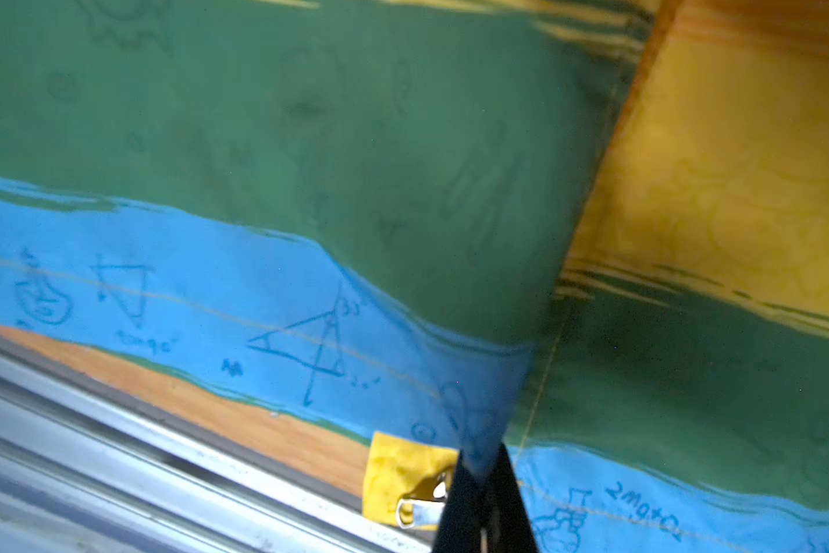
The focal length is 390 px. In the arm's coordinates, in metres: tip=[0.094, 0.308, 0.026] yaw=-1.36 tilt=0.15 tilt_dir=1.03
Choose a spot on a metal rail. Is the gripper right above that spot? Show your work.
Metal rail: at (88, 471)
Spot straight below the gripper: (474, 431)
Offset right in the picture: about -0.143 m
Offset up in the picture: about -0.043 m
Picture right, in the arm's axes = (cos(yaw), sin(yaw)) = (cos(-1.36), sin(-1.36)) = (0.209, -0.978)
Picture up, in the arm's axes = (-sin(yaw), cos(yaw)) = (0.978, 0.209)
Move = offset right * picture right + offset up * picture up = -0.143 * (0.209, -0.978) + (-0.043) * (0.978, 0.209) = (-0.072, 0.131) m
Target = tip + move = (0.094, 0.308) + (-0.072, 0.131) = (0.022, 0.439) m
Distance to move = sqrt((-0.072)^2 + 0.131^2) = 0.149 m
Lined up (within 0.02 m)? 0.149 >= 0.02, so no
